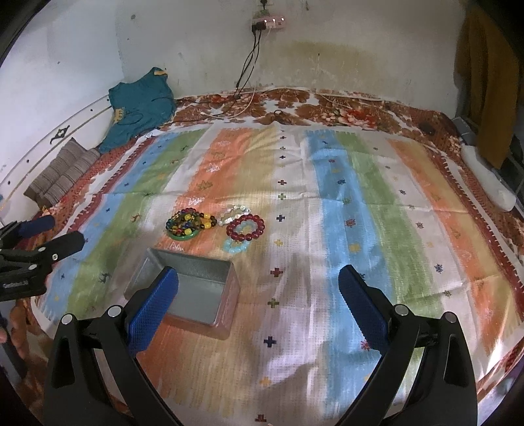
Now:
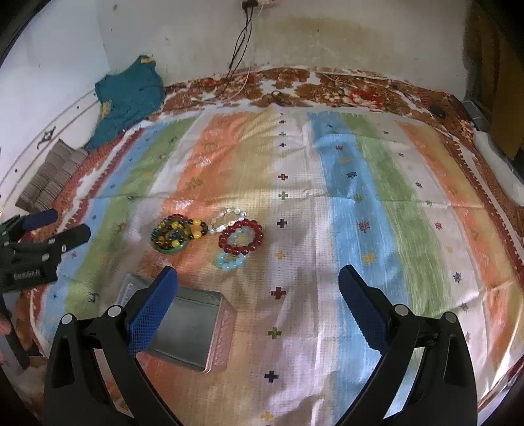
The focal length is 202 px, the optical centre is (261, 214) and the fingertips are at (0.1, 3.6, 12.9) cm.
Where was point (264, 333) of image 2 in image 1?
[264, 303]
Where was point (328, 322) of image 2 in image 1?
[320, 295]
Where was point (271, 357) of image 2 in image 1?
[270, 324]
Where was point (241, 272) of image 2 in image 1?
[245, 255]
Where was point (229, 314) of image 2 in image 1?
[233, 289]
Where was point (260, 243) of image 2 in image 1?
[262, 233]
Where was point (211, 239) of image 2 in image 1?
[219, 229]
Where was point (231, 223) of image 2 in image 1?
[237, 217]
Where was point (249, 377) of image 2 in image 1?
[249, 342]
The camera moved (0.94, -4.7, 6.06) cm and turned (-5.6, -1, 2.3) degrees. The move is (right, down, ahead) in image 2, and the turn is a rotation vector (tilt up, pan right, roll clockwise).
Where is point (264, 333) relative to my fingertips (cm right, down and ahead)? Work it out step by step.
Match in image 1: (264, 303)
Lens distortion: too large to triangulate
Depth ≈ 22.0 cm
Right of the camera ≈ 0.4 cm
Down from the camera ≈ 14.7 cm
From the fingertips = (right, down, depth) - fingertips = (0.4, 14.7, 22.0) - (0.1, 3.6, 12.9) = (0.3, 11.1, 9.1) cm
Between the fingers? no
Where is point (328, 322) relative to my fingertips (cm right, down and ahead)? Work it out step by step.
Match in image 1: (320, 295)
Lens distortion: too large to triangulate
Depth ≈ 22.0 cm
Right of the camera ≈ 8.5 cm
Down from the camera ≈ 13.7 cm
From the fingertips = (right, down, depth) - fingertips = (8.5, 13.7, 22.0) - (0.1, 3.6, 12.9) = (8.4, 10.1, 9.1) cm
Between the fingers? no
